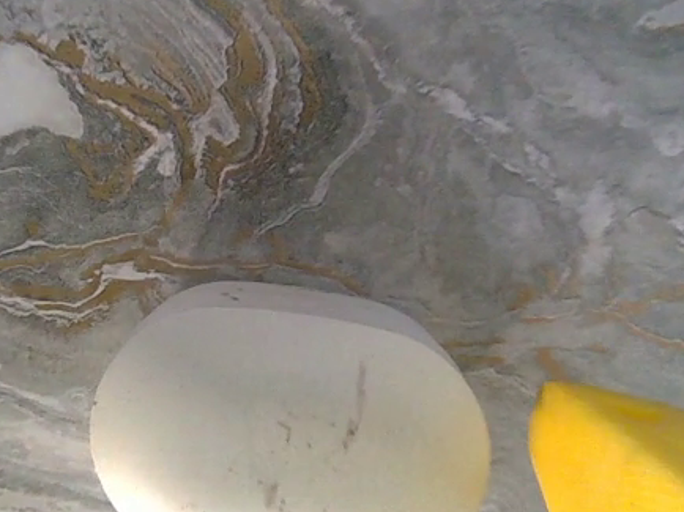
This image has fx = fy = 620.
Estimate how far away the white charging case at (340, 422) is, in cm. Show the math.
Physical size ≈ 6.0 cm
Opposite edges: (90, 422), (484, 422)
Apparent size = 484 - 90 = 394 px
Depth = focal length × physical size / apparent size = 620 × 6.0 / 394 = 9.4 cm
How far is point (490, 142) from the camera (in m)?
0.11
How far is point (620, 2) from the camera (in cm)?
10.4
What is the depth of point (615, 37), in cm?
10.5
